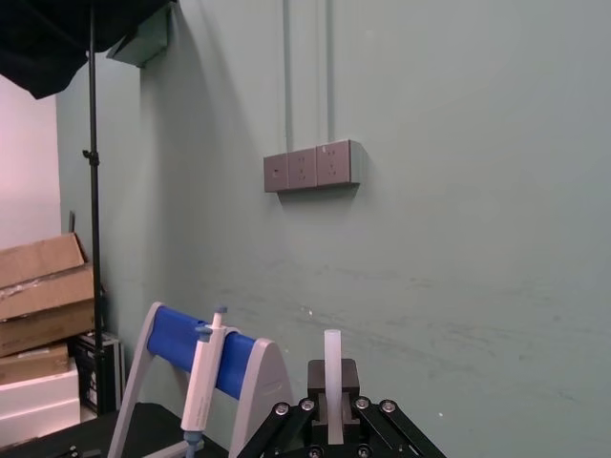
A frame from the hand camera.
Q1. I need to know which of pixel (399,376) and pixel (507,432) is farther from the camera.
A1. pixel (399,376)

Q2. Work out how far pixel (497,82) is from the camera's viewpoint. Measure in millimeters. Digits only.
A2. 596

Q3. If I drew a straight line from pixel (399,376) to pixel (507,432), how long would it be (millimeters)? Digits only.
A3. 197

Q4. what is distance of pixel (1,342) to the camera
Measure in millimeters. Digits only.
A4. 1490

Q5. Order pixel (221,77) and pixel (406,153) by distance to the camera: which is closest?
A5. pixel (406,153)

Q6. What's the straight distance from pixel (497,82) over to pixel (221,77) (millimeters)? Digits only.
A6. 781

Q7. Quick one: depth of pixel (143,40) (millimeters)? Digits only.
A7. 1266

